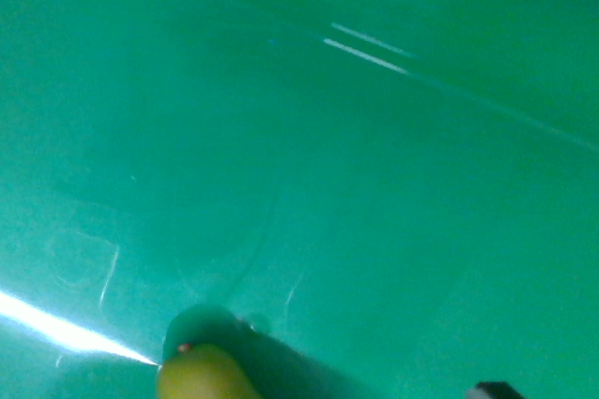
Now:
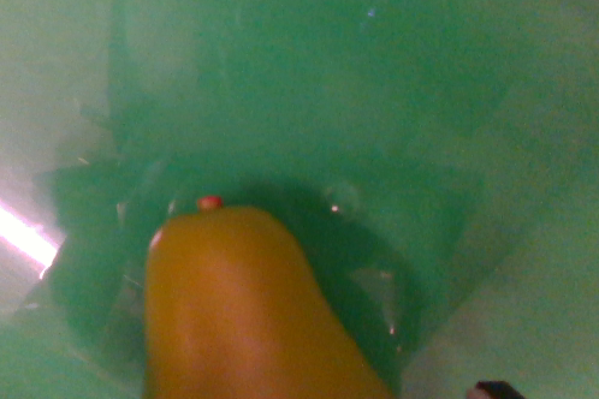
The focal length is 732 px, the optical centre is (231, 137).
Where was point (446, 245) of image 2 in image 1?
[319, 340]
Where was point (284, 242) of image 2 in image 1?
[228, 361]
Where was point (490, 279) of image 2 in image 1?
[346, 354]
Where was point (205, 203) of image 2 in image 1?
[182, 348]
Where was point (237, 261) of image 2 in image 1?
[204, 379]
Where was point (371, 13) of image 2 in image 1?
[251, 227]
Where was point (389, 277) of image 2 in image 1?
[292, 363]
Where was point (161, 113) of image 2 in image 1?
[150, 300]
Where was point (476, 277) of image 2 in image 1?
[339, 354]
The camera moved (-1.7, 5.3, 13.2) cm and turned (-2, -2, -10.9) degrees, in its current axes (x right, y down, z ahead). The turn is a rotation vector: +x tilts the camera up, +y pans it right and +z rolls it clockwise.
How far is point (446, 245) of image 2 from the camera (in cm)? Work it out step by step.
In image 1: (319, 340)
Lens distortion: small
Without the rotation = (319, 340) rotated by (2, 2, 10.9) degrees = (307, 329)
Shift in x = 307 - 446 = -139 px
Pixels from centre = 307 - 231 = 76 px
Depth = (focal length * move right - pixels from centre * move ahead) / shift = (732 * (-1.7) - 76 * 13.2) / (-139) = (-1244.4 - 1003.2) / (-139) = -2247.6 / (-139) = 16.2 cm
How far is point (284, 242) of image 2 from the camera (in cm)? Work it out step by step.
In image 1: (228, 361)
Lens distortion: small
Without the rotation = (228, 361) rotated by (2, 2, 10.9) degrees = (214, 331)
Shift in y = 331 - 242 = 89 px
Pixels from centre = 331 - 137 = 194 px
Depth = (focal length * move down - pixels from centre * move ahead) / shift = (732 * 5.3 - 194 * 13.2) / 89 = (3879.6 - 2560.8) / 89 = 1318.8 / 89 = 14.8 cm
